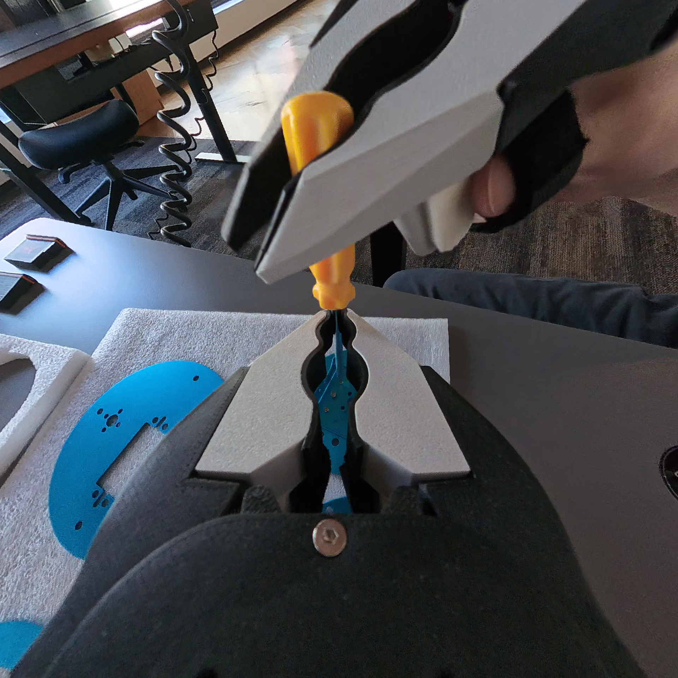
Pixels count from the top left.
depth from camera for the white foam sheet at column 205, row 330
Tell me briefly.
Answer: Around 23.1 cm.
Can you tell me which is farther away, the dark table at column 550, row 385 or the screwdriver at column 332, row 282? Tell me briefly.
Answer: The dark table is further away.
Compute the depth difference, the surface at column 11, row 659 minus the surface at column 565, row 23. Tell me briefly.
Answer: 8.0 cm.
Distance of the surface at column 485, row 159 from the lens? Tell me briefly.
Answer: 6.8 cm.
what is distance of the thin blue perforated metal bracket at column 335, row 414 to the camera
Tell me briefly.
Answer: About 17.4 cm from the camera.
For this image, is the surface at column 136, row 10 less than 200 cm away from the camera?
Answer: yes
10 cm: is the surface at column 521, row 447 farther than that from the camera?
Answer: yes
